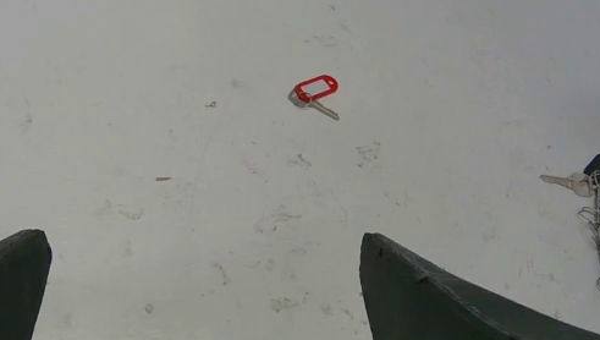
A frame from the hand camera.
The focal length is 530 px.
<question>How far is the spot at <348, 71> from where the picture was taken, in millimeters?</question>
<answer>560 millimeters</answer>
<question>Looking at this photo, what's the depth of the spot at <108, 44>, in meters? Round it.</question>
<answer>0.49 meters</answer>
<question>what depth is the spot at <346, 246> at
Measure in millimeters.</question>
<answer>448 millimeters</answer>
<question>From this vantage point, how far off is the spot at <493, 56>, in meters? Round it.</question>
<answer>0.64 meters</answer>
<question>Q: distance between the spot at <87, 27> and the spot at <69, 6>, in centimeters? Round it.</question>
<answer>3 centimeters</answer>
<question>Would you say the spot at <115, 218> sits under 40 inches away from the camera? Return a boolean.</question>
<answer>true</answer>
